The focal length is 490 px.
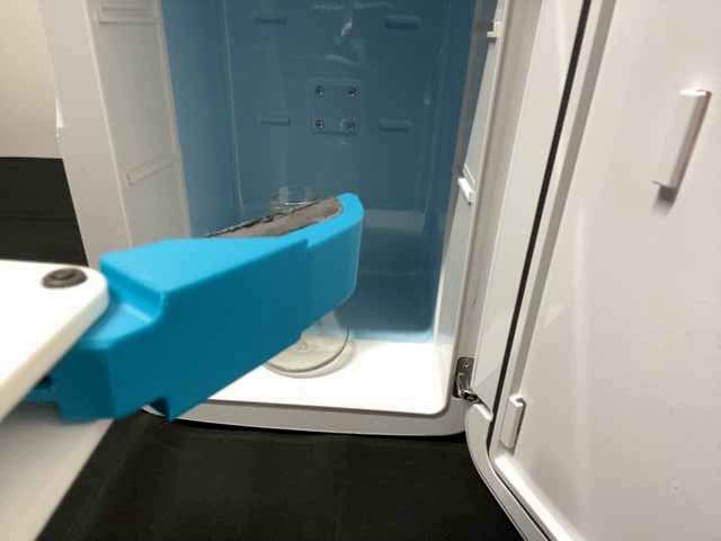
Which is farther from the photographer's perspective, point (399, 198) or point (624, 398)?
point (399, 198)

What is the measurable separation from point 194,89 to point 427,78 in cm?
20.0

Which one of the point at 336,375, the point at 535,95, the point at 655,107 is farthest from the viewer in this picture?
the point at 336,375

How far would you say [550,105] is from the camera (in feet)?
0.77

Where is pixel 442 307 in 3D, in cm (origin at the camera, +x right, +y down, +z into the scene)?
(6.5, 3.1, 39.6)

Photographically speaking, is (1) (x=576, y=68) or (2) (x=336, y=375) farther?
(2) (x=336, y=375)

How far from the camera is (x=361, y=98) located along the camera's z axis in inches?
17.90

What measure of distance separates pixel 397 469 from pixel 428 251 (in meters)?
0.21

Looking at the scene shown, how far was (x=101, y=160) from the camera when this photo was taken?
303mm

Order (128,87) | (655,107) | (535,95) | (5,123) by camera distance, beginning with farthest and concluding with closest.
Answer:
1. (5,123)
2. (128,87)
3. (535,95)
4. (655,107)

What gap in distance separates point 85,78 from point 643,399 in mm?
336

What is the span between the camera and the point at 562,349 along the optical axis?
0.26 metres

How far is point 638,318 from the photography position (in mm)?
217

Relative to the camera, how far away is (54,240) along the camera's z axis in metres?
0.57

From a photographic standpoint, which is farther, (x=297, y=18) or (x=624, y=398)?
(x=297, y=18)

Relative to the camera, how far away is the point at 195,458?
37.4cm

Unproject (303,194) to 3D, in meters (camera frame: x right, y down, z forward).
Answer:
(-0.058, -0.075, 0.490)

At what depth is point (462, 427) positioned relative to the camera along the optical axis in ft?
1.22

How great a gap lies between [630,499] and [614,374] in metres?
0.06

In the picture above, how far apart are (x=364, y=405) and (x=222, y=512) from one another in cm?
12.4

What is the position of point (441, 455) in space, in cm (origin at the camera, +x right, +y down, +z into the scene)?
(6.2, 14.5, 38.4)

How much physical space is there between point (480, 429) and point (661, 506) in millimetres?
125

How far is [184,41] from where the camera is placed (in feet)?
1.23
